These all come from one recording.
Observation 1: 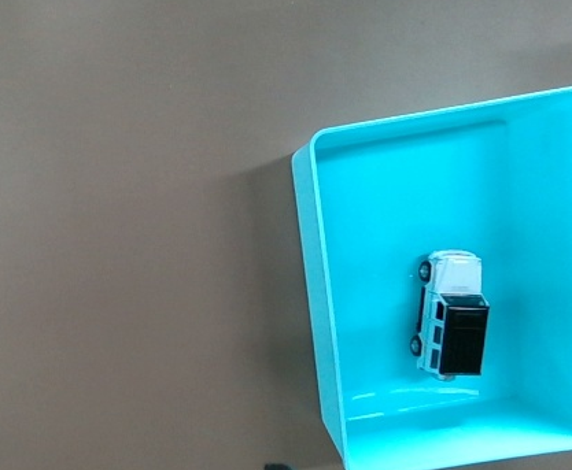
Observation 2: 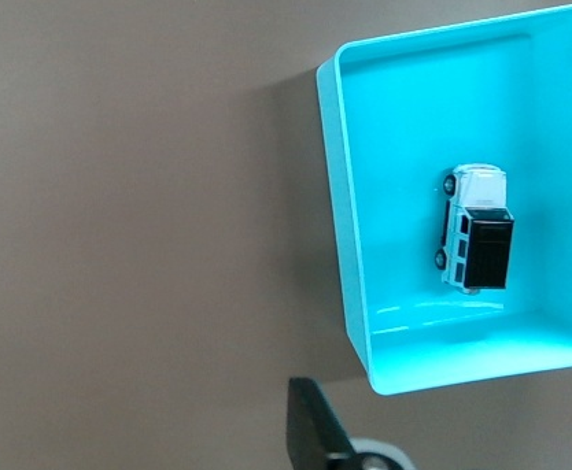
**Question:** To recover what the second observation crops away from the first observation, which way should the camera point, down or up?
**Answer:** up

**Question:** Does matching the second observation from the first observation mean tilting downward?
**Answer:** yes

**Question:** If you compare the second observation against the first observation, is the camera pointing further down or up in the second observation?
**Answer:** down

